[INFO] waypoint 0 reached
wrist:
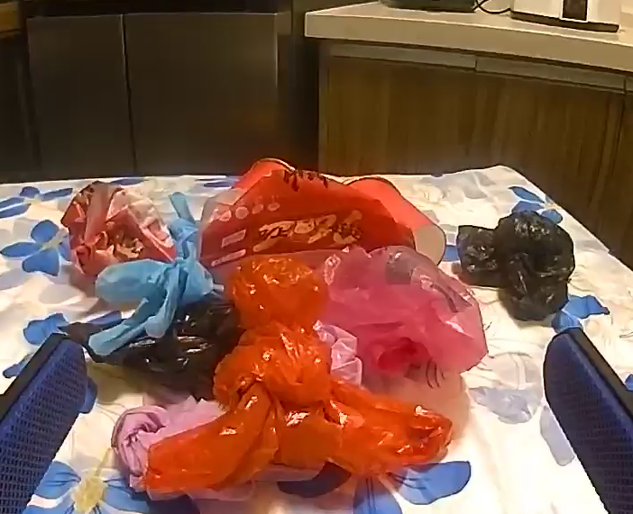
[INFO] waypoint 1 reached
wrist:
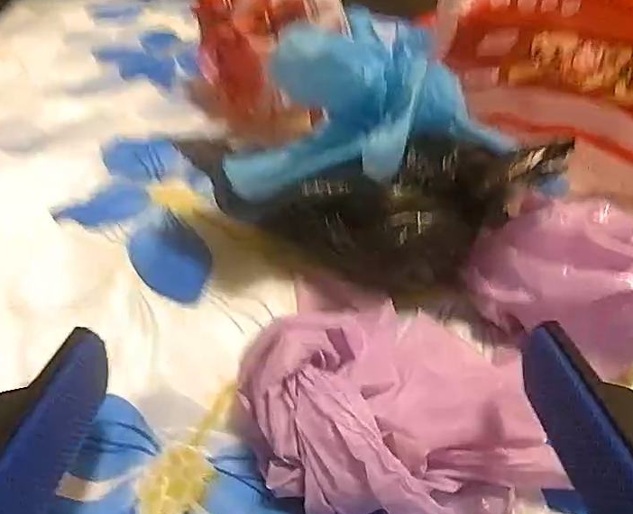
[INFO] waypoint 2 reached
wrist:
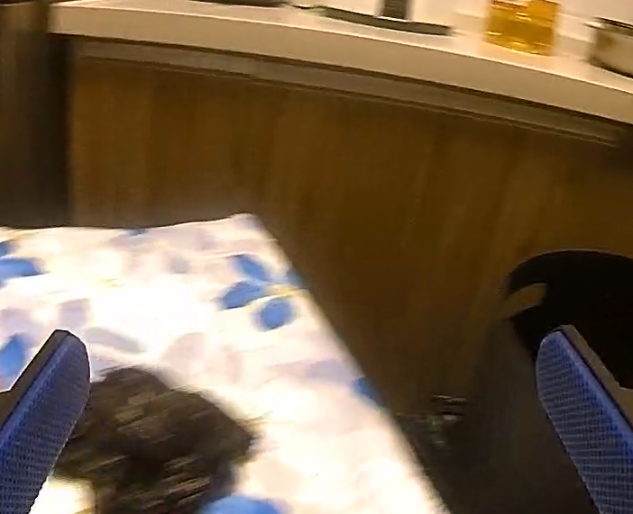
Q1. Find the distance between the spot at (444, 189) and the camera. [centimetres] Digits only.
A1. 83.9

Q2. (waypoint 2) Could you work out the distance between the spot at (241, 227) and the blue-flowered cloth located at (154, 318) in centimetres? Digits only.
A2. 16.3

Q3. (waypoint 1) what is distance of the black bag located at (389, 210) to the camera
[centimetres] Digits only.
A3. 16.5

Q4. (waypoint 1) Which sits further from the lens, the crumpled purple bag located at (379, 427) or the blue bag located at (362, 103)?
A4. blue bag

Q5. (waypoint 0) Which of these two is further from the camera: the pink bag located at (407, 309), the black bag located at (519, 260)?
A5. black bag

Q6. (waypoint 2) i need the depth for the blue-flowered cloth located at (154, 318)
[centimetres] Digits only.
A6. 38.7

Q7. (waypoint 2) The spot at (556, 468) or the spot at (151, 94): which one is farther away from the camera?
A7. spot at (151, 94)

